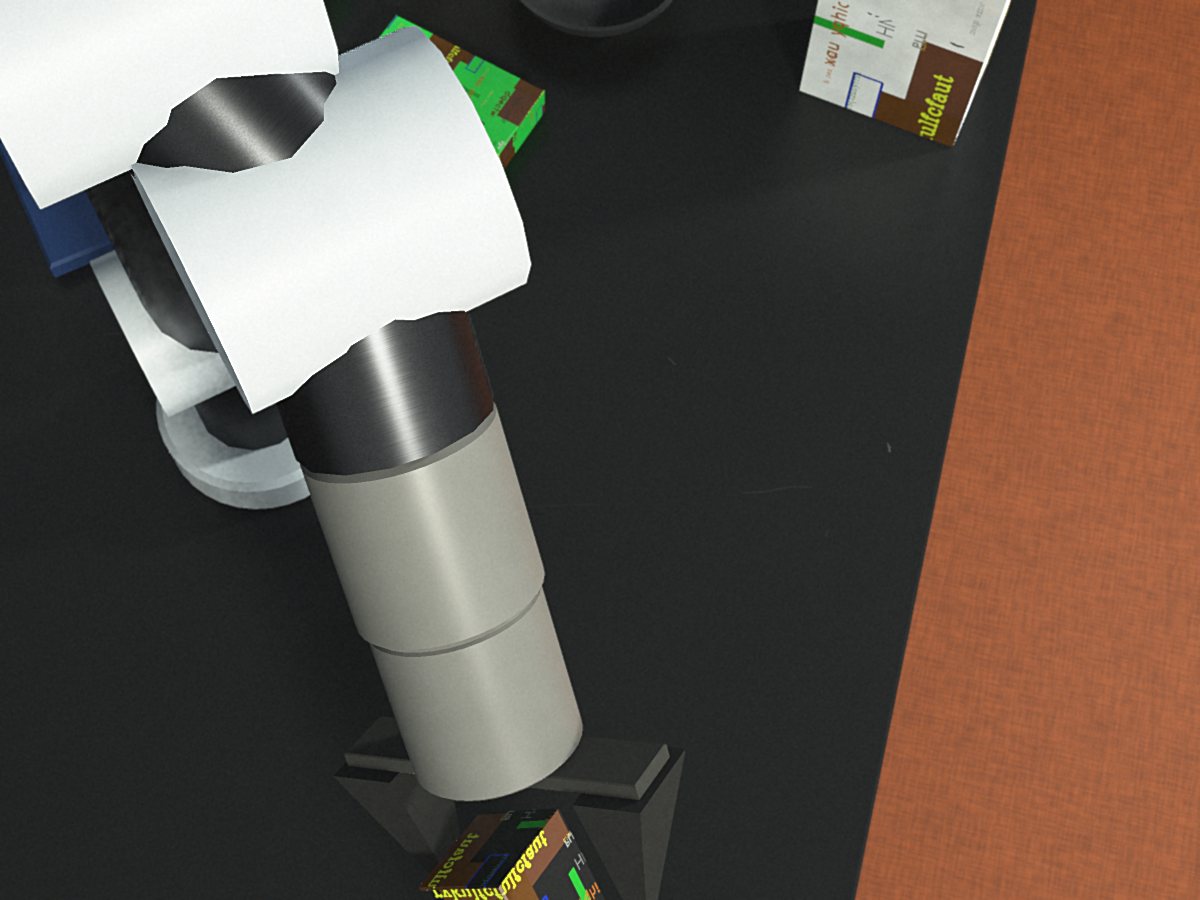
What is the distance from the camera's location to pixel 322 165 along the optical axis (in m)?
0.486

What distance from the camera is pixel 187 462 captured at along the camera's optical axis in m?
0.973

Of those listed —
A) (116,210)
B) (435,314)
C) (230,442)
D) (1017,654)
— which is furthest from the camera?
(1017,654)

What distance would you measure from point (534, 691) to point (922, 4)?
0.570 meters

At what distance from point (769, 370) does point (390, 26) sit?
0.323m

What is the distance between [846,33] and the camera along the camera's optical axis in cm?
104.1

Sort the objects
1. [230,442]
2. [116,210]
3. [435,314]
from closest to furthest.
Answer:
1. [435,314]
2. [116,210]
3. [230,442]

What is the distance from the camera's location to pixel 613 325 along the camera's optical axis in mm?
1047

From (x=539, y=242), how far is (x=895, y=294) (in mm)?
217

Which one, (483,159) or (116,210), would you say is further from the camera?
(116,210)

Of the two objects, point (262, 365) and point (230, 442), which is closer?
point (262, 365)

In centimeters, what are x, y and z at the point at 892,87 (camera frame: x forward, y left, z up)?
(106.8, -17.8, 22.0)

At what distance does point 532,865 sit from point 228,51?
11.98 inches

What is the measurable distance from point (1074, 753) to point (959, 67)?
3.004 ft

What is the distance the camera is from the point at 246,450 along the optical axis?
38.42 inches

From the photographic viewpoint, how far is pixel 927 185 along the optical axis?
3.564ft

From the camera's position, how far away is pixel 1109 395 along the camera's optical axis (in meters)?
1.878

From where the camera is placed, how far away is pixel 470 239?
50.2 cm

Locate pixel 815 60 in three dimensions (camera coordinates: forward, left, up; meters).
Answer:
(1.076, -0.132, 0.239)

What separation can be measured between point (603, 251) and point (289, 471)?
238 millimetres

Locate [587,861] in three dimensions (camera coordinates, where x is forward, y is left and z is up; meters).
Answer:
(0.928, 0.007, -0.217)

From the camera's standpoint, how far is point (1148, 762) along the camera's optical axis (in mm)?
1729

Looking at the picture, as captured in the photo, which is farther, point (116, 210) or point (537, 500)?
point (537, 500)
